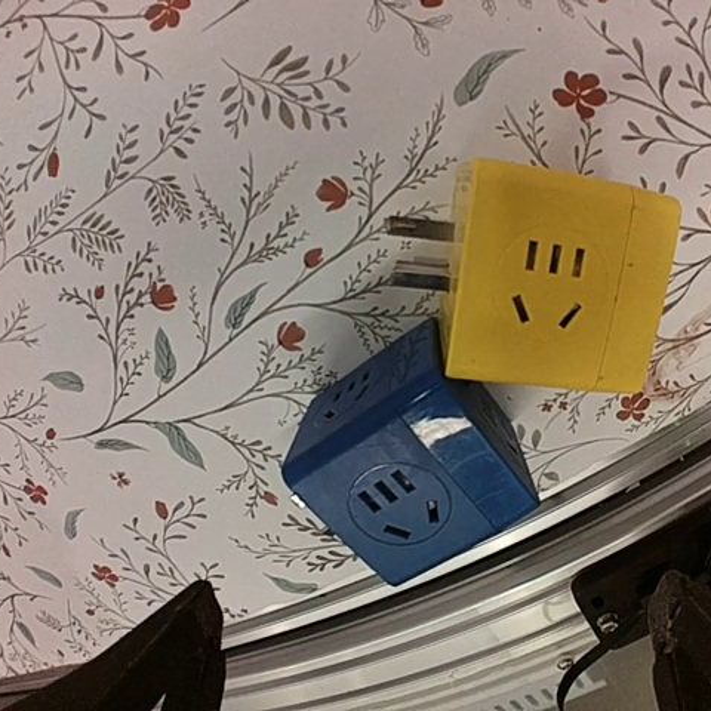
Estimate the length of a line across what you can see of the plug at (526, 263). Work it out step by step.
Actual size ~ 5.6 cm
Opposite edges: (508, 383), (541, 169)
Size in the image = sqrt((541 - 508)**2 + (383 - 169)**2) = 217 px
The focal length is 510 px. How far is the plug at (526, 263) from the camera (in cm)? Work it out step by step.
Depth = focal length * actual size / size in the image = 510 * 5.6 / 217 = 13.2 cm
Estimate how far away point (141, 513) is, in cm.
21.8
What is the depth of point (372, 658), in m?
0.254
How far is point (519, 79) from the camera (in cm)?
16.2
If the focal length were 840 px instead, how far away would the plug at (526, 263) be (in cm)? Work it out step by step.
Depth = focal length * actual size / size in the image = 840 * 5.6 / 217 = 21.7 cm
